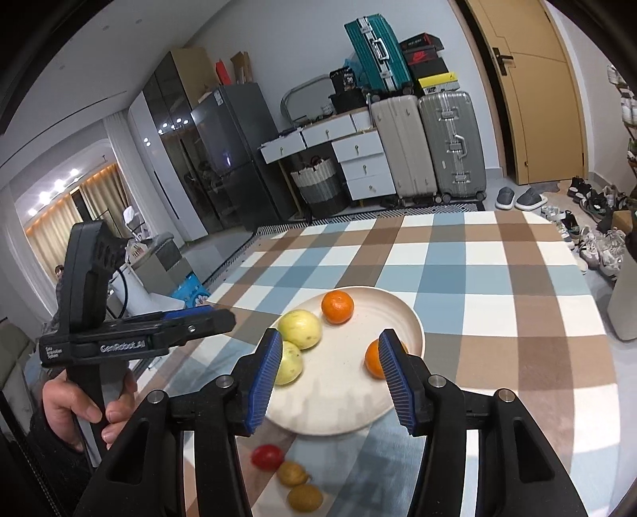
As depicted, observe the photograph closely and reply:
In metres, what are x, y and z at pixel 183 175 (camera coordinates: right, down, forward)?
(-2.321, -1.576, 3.134)

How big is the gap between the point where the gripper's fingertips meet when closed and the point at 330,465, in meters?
0.16

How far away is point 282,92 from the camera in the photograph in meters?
2.29

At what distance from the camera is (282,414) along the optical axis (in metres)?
0.24

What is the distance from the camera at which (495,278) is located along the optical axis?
30.3cm

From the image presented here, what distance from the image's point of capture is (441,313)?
297 millimetres

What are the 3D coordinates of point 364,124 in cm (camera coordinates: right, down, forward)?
(29.4, -125.8, 174.7)

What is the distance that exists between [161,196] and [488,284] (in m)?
4.55

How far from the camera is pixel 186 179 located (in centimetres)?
316.4

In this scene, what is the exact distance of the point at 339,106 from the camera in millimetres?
1783

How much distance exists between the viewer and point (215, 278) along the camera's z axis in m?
2.21

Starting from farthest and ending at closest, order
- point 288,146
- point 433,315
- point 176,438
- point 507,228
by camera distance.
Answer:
1. point 288,146
2. point 507,228
3. point 433,315
4. point 176,438

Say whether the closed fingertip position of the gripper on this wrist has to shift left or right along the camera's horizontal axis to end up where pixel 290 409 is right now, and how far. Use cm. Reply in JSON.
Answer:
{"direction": "left", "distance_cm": 4.7}

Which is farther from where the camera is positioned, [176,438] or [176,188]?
[176,188]

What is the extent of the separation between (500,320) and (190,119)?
3.78m

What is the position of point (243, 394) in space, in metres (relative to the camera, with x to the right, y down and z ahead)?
(-0.029, 0.041, 0.072)

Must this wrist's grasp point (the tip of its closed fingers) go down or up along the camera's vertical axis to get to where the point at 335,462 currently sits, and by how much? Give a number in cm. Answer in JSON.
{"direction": "down", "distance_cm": 14.7}

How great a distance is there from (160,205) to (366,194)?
3522mm

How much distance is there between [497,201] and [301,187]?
183.9 centimetres

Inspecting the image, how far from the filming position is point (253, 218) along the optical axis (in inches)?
116.97

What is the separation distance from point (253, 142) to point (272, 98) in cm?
73.0

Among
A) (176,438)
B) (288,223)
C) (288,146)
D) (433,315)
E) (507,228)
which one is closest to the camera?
(176,438)

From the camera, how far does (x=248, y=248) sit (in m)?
2.58

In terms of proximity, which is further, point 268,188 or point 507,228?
point 268,188

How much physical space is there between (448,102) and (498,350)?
6.147 ft

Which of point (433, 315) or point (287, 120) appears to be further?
point (287, 120)

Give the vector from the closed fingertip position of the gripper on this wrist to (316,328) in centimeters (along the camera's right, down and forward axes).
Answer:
(-1.8, 3.3, 18.4)
